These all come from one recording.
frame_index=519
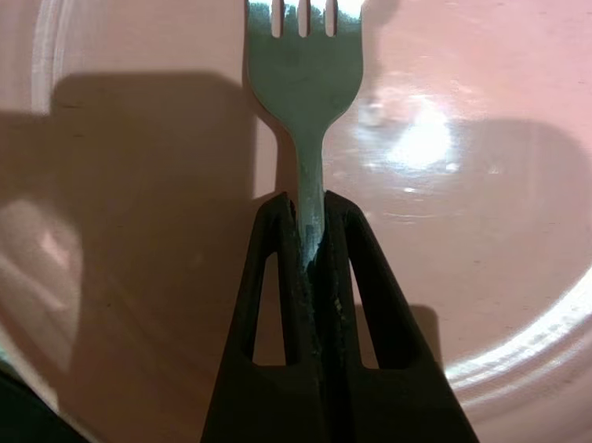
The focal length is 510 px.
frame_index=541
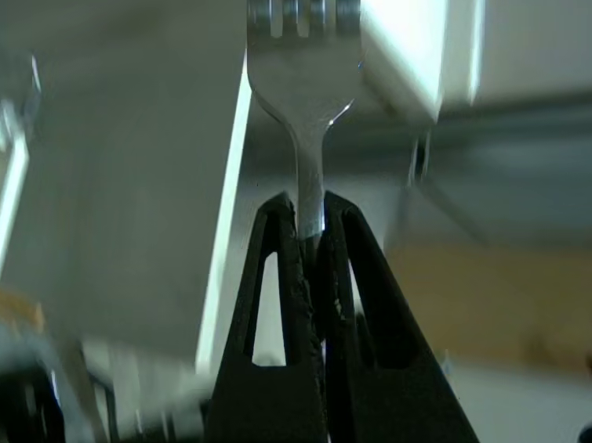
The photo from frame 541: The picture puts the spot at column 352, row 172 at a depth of 827 millimeters.
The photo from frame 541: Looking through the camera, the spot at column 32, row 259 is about 461 millimeters away.
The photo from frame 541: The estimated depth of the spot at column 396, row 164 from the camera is 779 millimeters.
